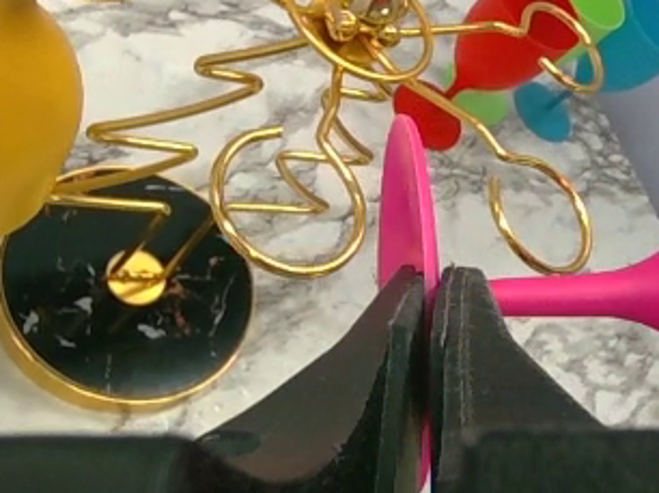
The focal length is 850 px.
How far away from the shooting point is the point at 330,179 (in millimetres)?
674

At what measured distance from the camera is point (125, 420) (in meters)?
0.52

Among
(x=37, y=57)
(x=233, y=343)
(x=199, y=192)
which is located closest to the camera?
(x=37, y=57)

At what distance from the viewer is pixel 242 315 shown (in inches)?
22.15

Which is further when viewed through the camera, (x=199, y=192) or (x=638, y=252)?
(x=638, y=252)

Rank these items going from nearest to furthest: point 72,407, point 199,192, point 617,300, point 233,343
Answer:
point 617,300 < point 72,407 < point 233,343 < point 199,192

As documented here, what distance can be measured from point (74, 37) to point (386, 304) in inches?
21.55

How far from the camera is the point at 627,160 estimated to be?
0.90 m

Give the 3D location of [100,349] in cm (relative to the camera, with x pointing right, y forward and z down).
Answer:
(-12.7, 51.1, 5.7)

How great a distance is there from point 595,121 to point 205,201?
0.50 meters

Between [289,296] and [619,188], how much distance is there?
16.98 inches

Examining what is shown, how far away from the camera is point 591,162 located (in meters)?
0.86

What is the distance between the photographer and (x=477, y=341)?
10.4 centimetres

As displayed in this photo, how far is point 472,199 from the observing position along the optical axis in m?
0.75

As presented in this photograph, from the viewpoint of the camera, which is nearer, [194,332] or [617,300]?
[617,300]

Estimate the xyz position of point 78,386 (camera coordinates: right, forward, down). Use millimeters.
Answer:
(-134, 498, 75)

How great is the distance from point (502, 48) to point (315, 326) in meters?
0.26

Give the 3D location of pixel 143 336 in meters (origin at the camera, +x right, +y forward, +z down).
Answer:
(-0.107, 0.526, 0.052)

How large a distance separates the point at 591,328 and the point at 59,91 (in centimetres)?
55.8

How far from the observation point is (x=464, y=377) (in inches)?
3.67

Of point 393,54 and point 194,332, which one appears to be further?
point 393,54

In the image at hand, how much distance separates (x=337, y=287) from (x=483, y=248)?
0.519 ft

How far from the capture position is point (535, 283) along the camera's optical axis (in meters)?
0.17
